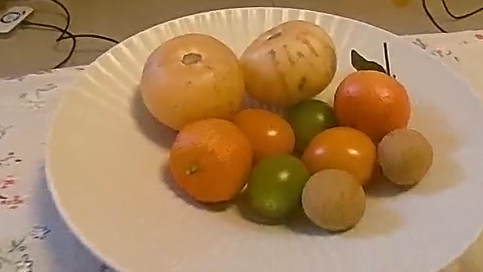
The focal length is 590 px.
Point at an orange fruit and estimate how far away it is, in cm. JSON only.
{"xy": [210, 156], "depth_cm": 25.3}
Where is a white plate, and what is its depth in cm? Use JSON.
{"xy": [113, 192], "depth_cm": 24.5}
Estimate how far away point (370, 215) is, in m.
0.266
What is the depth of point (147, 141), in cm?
28.2
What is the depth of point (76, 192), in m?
0.230
